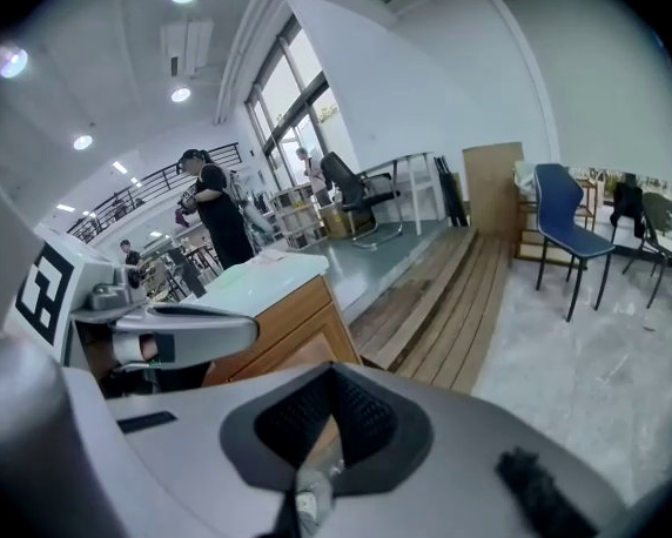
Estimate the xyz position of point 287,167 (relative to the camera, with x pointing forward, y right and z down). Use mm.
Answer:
(4117, -1244, -2610)

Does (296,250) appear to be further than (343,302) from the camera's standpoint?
Yes

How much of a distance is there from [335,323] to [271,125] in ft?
17.262

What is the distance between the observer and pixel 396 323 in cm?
87.5

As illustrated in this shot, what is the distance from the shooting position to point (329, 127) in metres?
2.722

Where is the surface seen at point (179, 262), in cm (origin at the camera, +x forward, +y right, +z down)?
(44.2, -48.4, -2.4)

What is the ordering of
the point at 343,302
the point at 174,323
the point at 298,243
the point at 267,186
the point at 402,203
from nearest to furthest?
1. the point at 174,323
2. the point at 343,302
3. the point at 402,203
4. the point at 298,243
5. the point at 267,186

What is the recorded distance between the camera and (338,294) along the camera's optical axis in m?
1.155

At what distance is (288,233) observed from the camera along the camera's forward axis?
2.624 meters

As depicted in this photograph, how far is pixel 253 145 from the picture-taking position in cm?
431.3

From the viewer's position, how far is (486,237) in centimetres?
146.1

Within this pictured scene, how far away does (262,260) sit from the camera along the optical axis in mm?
587

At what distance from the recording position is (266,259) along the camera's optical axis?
22.71 inches

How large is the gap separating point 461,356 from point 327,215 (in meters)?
2.239

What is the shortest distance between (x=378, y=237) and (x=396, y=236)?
0.707 ft

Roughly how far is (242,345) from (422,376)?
0.818m

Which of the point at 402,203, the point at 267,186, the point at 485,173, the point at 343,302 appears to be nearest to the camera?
the point at 343,302

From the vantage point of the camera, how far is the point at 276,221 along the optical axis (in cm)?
449.5

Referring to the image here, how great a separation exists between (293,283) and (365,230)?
6.923 feet

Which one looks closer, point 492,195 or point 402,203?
point 492,195

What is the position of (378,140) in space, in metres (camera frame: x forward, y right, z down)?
(1.987, 0.551, -1.675)

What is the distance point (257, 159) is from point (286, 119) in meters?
1.801

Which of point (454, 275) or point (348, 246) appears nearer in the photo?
point (454, 275)
